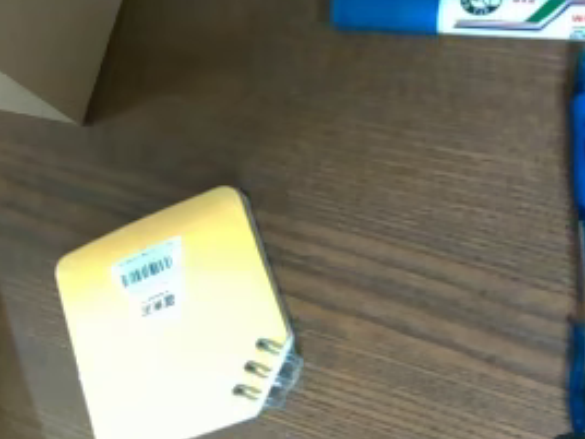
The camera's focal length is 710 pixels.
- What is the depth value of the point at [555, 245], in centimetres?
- 24.1 centimetres
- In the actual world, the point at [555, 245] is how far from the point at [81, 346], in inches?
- 6.6 inches
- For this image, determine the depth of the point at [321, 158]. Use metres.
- 0.264 metres
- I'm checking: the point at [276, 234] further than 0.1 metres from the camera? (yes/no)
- yes
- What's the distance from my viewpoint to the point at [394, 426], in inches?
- 9.5 inches
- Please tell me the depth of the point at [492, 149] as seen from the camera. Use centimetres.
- 25.2 centimetres
